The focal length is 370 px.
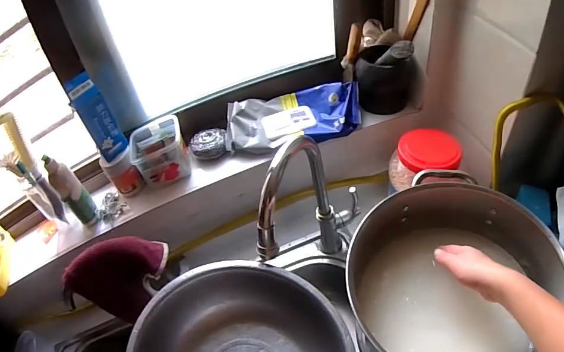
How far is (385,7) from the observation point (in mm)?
675

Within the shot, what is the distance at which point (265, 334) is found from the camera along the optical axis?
478mm

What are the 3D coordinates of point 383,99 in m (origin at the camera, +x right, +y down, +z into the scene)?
(0.202, -0.162, 0.721)

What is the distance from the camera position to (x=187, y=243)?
719mm

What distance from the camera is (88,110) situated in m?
0.555

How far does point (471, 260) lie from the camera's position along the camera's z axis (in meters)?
0.404

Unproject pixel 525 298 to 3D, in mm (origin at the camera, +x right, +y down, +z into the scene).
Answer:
(261, 127, 316)

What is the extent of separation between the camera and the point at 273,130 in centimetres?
69.0

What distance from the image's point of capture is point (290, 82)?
0.742 metres

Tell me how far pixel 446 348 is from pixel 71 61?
2.516 ft

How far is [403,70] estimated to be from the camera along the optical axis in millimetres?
665

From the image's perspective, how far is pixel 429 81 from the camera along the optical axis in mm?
660

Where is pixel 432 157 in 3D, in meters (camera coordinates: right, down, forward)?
(0.250, -0.037, 0.581)
